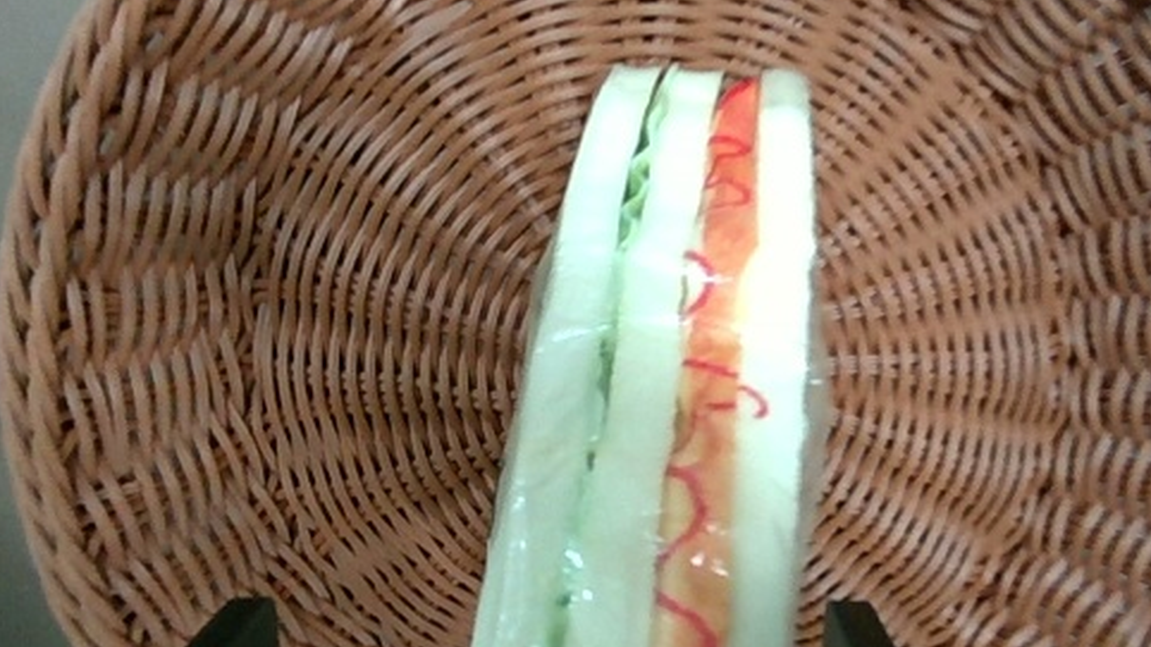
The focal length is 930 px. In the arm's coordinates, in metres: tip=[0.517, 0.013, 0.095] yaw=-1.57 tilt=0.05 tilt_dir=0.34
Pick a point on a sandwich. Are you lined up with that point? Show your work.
Sandwich: pixel (657, 426)
Spot straight below the gripper: (558, 614)
Error right in the picture ~ 0.018 m
Error up in the picture ~ 0.034 m
Picture right, in the arm's axes = (cos(yaw), sin(yaw)) = (cos(-1.57), sin(-1.57)) = (0.001, -1.000)
Picture up, in the arm's axes = (-sin(yaw), cos(yaw)) = (1.000, 0.001)
Move = error right * picture right + error up * picture up = 0.018 * (0.001, -1.000) + 0.034 * (1.000, 0.001) = (0.034, -0.018) m
Goal = tip + move = (0.517, 0.013) + (0.034, -0.018) = (0.551, -0.005) m
Length of the move = sqrt(0.034**2 + (-0.018)**2) = 0.038 m
Lined up (within 0.02 m)? 0.038 >= 0.02, so no
